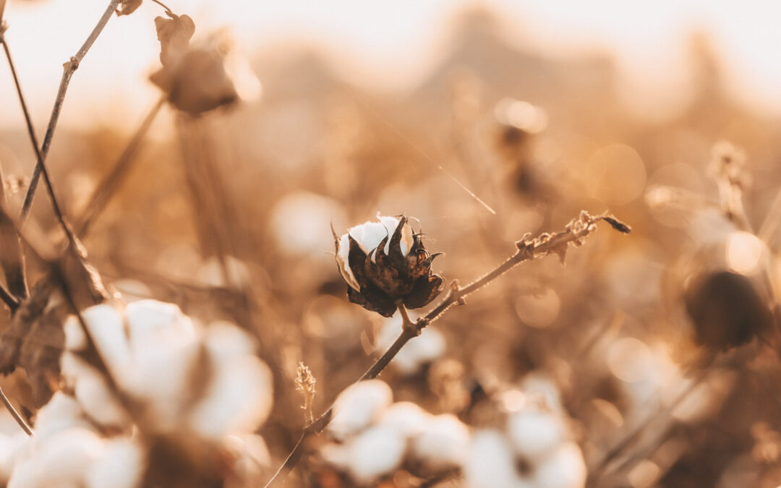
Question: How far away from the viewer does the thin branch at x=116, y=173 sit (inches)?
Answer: 19.9in.

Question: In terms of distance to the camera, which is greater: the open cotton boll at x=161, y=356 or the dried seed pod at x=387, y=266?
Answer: The dried seed pod.

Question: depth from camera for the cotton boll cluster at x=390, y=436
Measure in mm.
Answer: 452mm.

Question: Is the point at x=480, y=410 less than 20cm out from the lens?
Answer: No.

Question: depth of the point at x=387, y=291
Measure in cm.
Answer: 41.2cm.

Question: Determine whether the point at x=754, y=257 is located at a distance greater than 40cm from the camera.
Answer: Yes.

